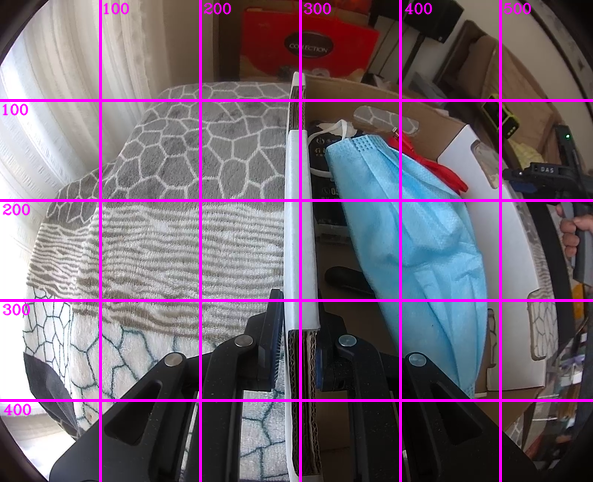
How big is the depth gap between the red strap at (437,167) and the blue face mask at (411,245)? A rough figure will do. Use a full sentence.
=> Taking the blue face mask at (411,245) as the reference, the red strap at (437,167) is farther away by 6 centimeters.
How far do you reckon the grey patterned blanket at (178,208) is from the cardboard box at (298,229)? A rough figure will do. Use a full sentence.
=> The direct distance between the grey patterned blanket at (178,208) and the cardboard box at (298,229) works out to 11 centimeters.
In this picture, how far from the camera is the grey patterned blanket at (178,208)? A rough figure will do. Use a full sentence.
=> The distance between the lens and the grey patterned blanket at (178,208) is 15 centimeters.
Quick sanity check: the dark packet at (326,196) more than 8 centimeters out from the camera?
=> Yes.
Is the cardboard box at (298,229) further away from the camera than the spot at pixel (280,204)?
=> No.
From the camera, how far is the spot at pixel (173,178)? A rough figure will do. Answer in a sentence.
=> The distance between the camera and the spot at pixel (173,178) comes out to 16 centimeters.
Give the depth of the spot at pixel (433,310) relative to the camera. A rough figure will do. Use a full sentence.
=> The spot at pixel (433,310) appears at a camera distance of 9 centimeters.
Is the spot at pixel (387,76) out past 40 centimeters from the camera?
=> Yes.
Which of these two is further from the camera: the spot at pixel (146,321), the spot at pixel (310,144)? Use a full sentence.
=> Given the spot at pixel (146,321) and the spot at pixel (310,144), the farther one from the lens is the spot at pixel (310,144).
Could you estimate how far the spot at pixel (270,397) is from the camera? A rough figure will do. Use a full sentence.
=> Relative to the camera, the spot at pixel (270,397) sits at a depth of 10 centimeters.
